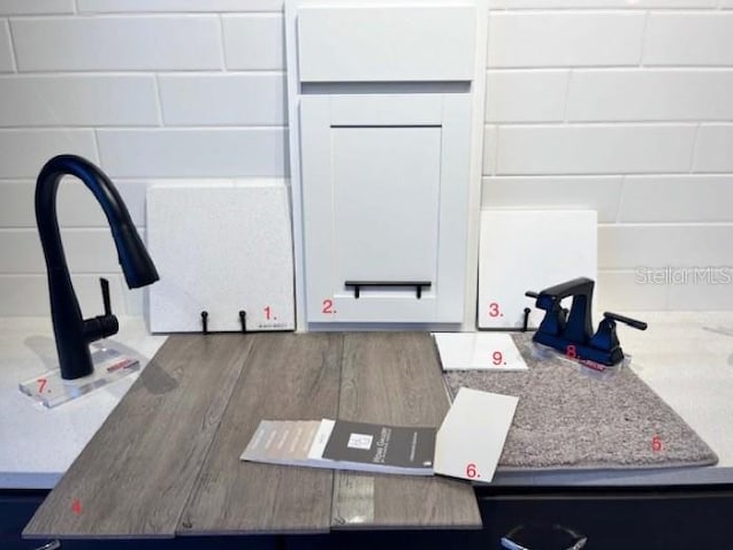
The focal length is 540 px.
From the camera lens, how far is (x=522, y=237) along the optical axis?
117cm

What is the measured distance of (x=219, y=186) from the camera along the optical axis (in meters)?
1.13

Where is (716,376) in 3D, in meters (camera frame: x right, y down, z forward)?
(0.64, 0.19, 0.99)

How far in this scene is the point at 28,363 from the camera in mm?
1055

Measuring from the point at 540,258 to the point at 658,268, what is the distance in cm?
29

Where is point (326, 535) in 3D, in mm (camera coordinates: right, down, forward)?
(-58, 373, 775)

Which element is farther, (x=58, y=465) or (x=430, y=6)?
(x=430, y=6)

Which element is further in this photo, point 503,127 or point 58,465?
point 503,127

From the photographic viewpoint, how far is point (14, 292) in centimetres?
123

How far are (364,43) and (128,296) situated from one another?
751mm

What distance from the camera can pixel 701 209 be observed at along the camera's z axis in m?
1.18

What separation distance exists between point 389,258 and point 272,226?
26cm

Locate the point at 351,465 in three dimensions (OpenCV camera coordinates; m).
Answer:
(-0.02, 0.26, 0.74)

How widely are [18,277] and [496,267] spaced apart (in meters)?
1.06

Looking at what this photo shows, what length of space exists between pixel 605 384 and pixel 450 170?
0.49 metres

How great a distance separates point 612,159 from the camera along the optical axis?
1.14 meters

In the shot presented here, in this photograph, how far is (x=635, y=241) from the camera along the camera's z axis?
120 centimetres

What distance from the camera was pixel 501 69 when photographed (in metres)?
1.08

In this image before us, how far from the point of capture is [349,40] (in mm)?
1019

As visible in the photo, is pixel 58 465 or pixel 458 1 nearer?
pixel 58 465

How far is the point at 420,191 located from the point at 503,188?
20cm
